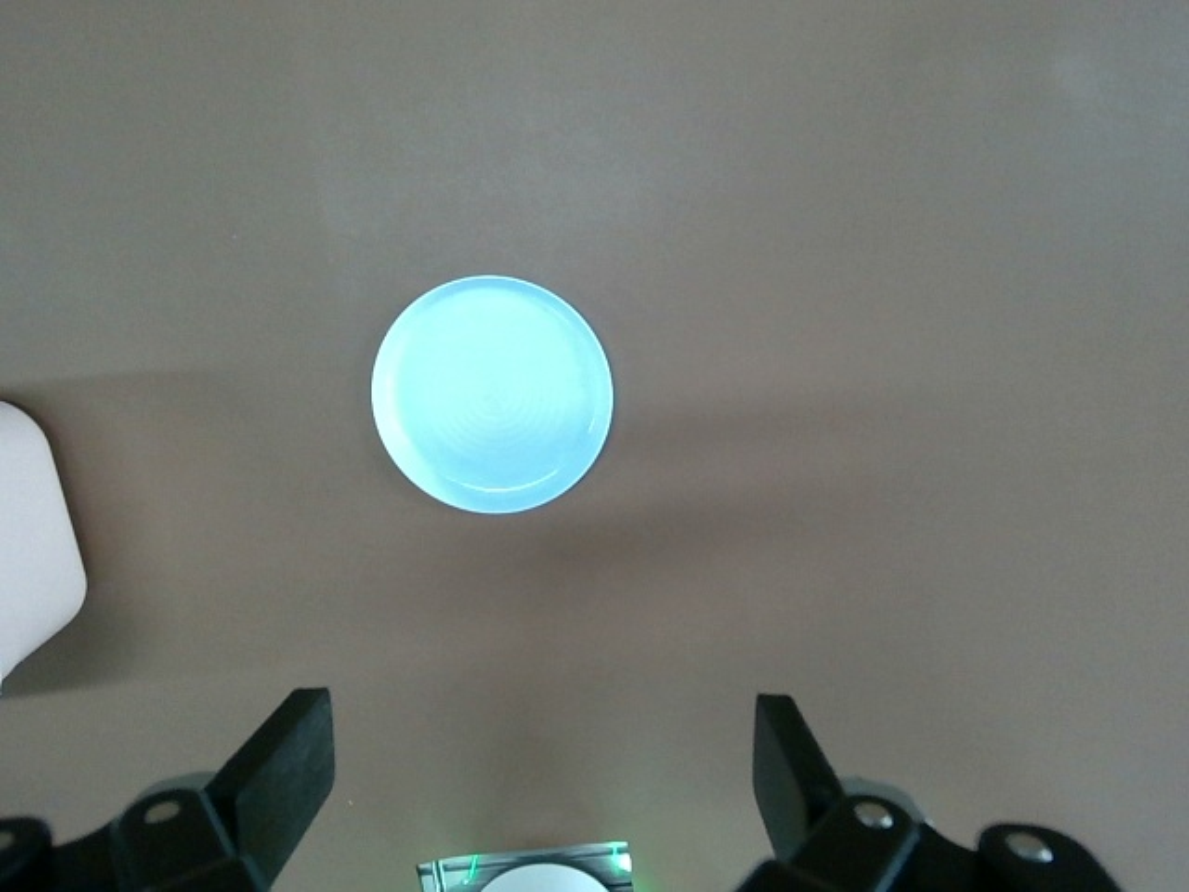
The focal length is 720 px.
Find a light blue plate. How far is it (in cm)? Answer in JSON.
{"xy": [493, 372], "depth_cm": 56.6}
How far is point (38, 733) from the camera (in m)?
0.625
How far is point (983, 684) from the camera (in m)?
0.645
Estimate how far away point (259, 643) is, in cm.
61.3
